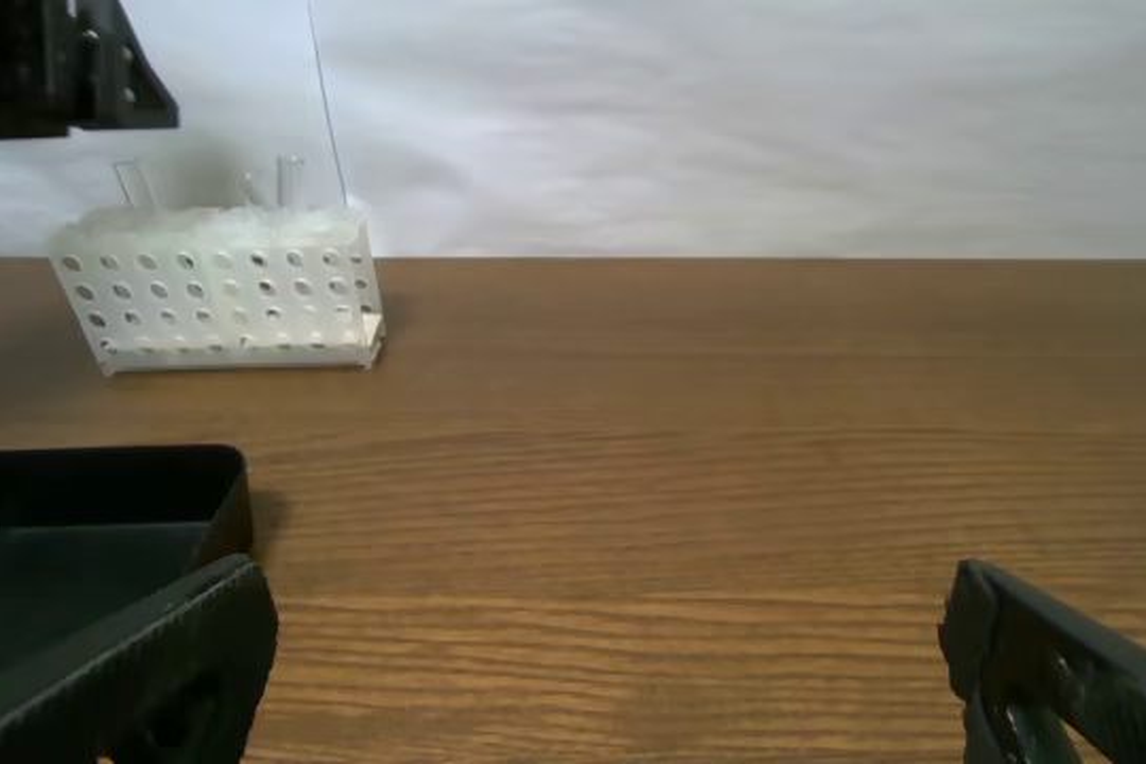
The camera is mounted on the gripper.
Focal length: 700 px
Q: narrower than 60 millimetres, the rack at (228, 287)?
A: No
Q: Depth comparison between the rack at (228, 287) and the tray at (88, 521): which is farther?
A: rack
